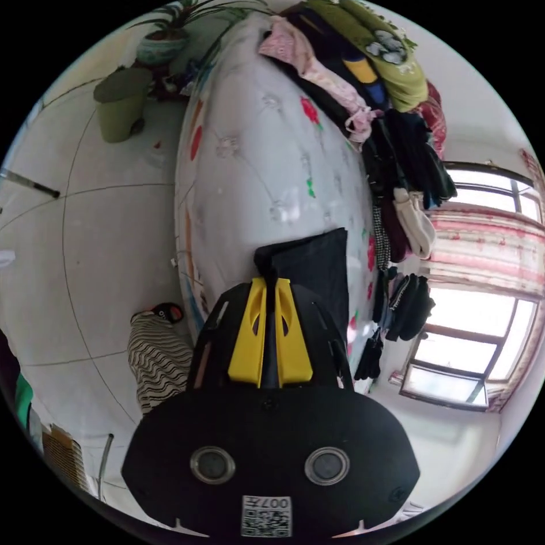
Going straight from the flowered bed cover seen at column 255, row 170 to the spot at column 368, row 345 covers 92.0 cm.
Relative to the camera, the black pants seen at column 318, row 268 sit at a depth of 28.2 cm.
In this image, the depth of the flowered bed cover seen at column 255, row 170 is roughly 17.9 cm.
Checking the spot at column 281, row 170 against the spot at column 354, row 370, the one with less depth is the spot at column 281, row 170.
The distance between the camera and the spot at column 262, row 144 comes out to 17.6 cm.
